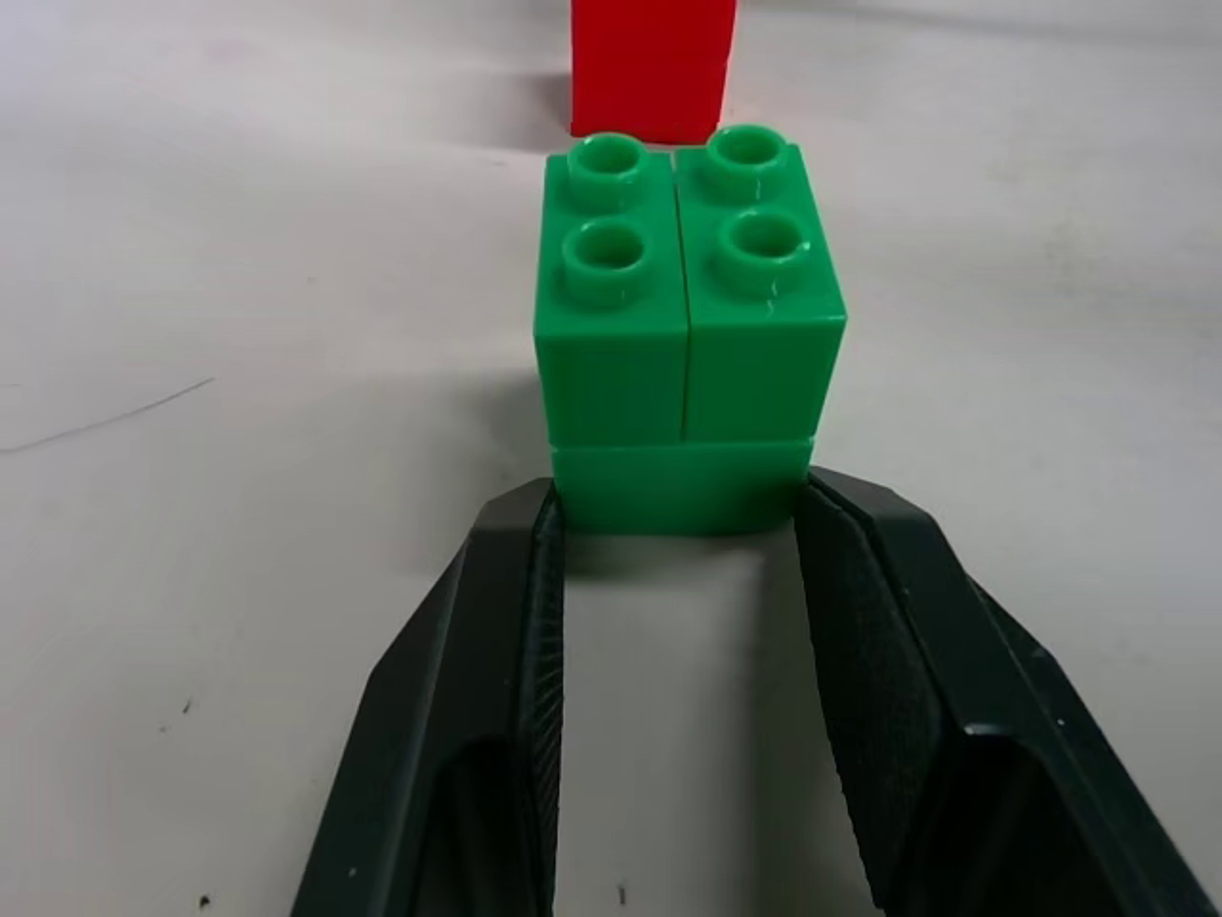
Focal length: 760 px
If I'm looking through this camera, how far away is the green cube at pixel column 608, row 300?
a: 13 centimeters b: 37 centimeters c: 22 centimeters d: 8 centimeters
d
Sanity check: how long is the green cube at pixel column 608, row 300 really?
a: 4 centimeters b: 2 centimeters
a
